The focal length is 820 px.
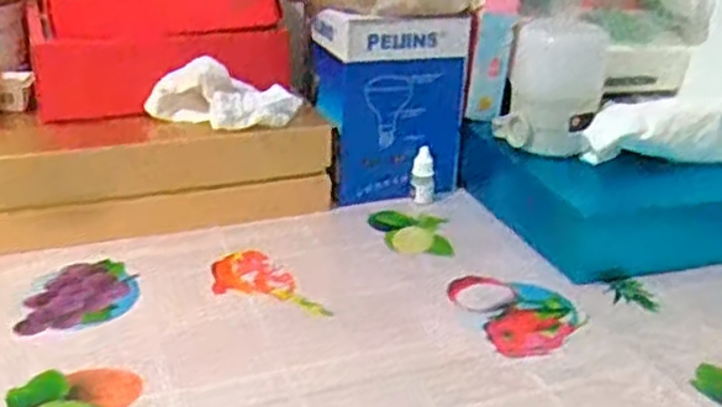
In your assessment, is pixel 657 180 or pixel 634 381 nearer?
pixel 634 381

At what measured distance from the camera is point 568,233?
66.6cm

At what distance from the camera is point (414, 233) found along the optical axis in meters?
0.702

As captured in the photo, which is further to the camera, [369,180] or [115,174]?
[369,180]

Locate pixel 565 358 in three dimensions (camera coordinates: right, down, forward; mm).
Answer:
(137, 103, 544)

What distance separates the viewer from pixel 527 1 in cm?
75.1

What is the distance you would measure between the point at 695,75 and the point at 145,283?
557mm

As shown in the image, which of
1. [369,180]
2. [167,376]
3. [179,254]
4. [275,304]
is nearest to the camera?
[167,376]

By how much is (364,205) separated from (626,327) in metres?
0.265

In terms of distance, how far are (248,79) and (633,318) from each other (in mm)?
388

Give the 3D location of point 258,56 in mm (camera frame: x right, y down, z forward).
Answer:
(-92, -133, 739)

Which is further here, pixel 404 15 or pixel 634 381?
pixel 404 15

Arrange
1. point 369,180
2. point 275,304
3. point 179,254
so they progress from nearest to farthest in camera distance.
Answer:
1. point 275,304
2. point 179,254
3. point 369,180

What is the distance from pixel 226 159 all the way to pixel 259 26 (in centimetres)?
12.8

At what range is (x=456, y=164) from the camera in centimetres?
79.0

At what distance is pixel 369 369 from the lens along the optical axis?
0.527 meters

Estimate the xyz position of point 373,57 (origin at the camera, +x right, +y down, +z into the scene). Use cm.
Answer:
(1.1, -12.9, 72.2)

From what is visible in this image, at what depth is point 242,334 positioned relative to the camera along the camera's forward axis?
55.9 centimetres

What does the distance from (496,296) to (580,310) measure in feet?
0.204

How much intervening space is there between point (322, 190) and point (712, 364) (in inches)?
13.91

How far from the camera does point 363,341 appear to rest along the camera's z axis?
555 mm

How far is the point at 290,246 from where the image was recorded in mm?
678

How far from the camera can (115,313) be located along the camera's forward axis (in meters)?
0.587
